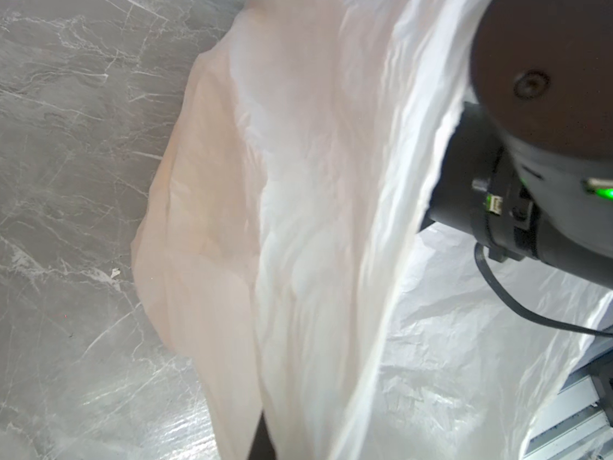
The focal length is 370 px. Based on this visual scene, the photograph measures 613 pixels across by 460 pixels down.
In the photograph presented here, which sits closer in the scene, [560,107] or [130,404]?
[560,107]

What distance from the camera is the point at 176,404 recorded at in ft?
0.947

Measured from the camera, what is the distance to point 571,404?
0.354 meters

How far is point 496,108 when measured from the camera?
76 mm

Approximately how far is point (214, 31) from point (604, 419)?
0.478 meters

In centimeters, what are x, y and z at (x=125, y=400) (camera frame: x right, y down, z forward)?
(-13.5, 11.7, 28.2)

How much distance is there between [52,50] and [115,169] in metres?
0.108

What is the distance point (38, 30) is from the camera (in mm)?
281

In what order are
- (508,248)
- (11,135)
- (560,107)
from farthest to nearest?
(11,135) > (508,248) > (560,107)

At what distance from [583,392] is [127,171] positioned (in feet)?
1.436

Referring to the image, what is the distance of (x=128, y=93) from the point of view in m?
0.292

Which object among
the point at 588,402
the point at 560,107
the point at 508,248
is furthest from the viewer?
the point at 588,402

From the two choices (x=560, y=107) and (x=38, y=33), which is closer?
(x=560, y=107)

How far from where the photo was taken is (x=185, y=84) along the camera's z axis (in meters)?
0.301

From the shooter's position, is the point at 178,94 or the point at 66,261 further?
the point at 178,94

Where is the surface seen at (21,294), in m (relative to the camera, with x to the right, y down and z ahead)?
(-0.213, 0.044, 0.271)

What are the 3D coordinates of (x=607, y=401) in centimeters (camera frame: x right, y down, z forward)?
(26.7, 14.0, 35.5)

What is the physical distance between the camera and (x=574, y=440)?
0.350m

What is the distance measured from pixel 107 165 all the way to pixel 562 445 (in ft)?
1.461

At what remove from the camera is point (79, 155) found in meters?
0.282

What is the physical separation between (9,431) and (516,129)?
352mm

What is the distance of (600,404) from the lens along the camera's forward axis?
36.1cm
